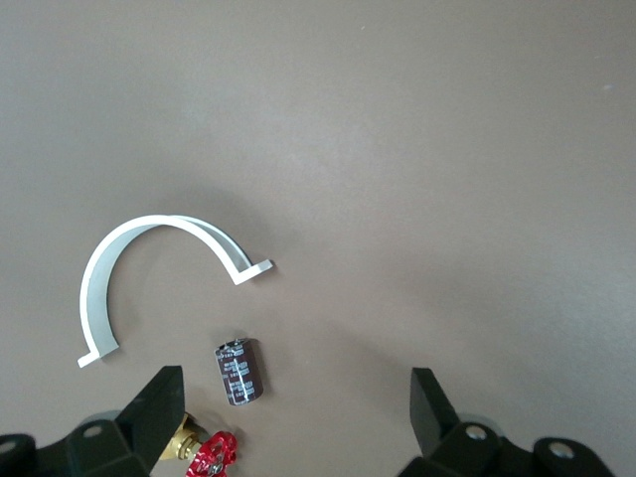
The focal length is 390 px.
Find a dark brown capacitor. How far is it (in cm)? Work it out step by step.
Position in the image: (238, 371)
Edge pixels: (222, 377), (257, 367)
Size in pixels = √((257 − 222)² + (377 − 367)²) = 36 px
Physical size ≈ 2.9 cm
Depth = focal length × physical size ÷ size in pixels = 390 × 2.9 ÷ 36 = 31.4 cm
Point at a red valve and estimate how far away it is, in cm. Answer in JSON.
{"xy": [214, 457], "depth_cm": 30.3}
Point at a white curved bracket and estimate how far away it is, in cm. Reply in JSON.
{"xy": [97, 284], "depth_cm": 34.4}
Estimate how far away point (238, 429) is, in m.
0.339
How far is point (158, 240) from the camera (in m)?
0.343
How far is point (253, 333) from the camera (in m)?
0.329
